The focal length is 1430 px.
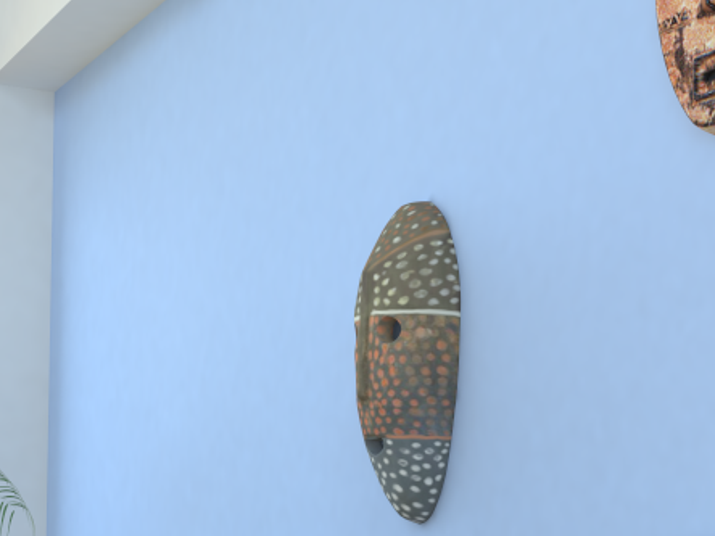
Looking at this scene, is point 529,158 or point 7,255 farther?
point 7,255

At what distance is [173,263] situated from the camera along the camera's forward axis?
3490 millimetres

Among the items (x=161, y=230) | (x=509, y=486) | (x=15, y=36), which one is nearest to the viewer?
(x=509, y=486)

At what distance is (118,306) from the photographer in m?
3.84

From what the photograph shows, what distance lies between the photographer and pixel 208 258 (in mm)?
3286

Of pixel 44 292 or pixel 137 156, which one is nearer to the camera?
pixel 137 156

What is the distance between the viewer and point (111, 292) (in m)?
3.90

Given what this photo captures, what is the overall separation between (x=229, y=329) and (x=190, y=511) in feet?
1.50

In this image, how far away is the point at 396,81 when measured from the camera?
2.54 m

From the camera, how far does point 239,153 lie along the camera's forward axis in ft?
10.4

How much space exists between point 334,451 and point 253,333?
1.51ft

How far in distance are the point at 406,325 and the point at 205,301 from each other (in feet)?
3.56

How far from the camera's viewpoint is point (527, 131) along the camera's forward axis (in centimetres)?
216

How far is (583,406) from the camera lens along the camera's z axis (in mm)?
1976

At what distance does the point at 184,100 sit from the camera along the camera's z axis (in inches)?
138

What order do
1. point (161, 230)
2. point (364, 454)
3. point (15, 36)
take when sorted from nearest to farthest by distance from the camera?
point (364, 454)
point (161, 230)
point (15, 36)

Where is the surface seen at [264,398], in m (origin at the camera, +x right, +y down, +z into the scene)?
(-0.19, 0.27, 2.95)

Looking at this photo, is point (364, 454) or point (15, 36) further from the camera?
point (15, 36)

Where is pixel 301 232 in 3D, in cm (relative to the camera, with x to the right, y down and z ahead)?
(-11, -7, 285)

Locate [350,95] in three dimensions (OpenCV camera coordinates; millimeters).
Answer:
(-12, -318, 2704)

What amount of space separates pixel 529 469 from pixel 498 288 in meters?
0.29

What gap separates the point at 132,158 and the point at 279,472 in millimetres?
1244

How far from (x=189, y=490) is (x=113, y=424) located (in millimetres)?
586
